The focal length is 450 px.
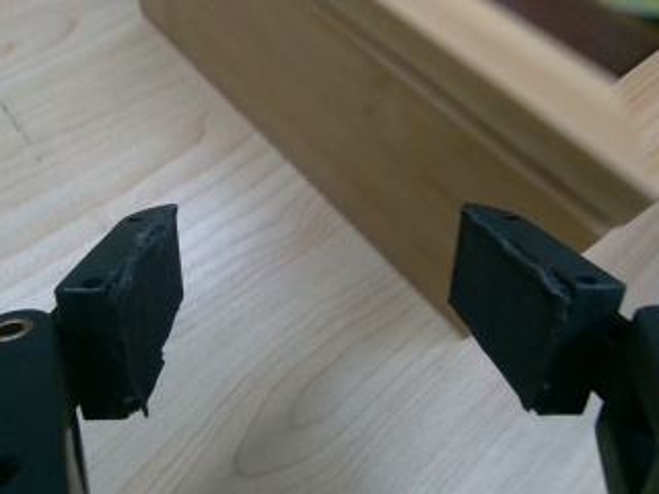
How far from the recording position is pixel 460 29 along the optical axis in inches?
4.32

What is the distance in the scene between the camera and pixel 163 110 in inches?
7.78

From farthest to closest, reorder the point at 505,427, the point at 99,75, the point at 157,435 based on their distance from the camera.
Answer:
the point at 99,75 > the point at 505,427 > the point at 157,435

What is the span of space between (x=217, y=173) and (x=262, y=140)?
0.088 feet

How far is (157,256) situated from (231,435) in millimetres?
77

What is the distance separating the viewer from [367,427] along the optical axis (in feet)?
0.477

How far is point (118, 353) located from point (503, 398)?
0.134m

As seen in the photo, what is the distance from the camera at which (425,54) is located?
11.2 cm

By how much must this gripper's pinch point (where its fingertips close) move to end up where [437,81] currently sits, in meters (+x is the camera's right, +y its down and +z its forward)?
(0.027, -0.043, 0.002)

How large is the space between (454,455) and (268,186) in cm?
12.0

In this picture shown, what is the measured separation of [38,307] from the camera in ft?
0.479

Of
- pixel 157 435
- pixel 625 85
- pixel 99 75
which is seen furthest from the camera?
pixel 99 75

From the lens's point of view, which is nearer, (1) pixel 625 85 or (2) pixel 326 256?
(1) pixel 625 85

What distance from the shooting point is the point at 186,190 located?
0.178 metres

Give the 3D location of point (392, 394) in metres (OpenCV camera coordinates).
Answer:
(0.021, 0.049, 0.152)

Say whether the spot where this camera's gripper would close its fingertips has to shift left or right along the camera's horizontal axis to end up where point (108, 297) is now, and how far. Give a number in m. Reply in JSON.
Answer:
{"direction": "left", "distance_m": 0.034}

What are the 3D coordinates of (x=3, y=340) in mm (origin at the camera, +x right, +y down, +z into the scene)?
(-49, 14, 63)

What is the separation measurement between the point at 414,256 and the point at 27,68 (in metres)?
0.198

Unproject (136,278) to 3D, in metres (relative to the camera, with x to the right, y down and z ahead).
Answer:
(-0.034, 0.006, 0.076)

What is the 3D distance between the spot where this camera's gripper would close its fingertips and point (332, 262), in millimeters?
61

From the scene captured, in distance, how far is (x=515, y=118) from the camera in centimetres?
10.4

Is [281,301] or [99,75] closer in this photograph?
[281,301]

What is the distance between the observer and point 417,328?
16.5cm

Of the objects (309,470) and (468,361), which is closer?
(309,470)

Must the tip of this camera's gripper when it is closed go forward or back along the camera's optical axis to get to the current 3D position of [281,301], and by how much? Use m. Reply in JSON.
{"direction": "forward", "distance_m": 0.049}

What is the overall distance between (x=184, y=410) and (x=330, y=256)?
7.6 centimetres

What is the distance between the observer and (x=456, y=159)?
123 millimetres
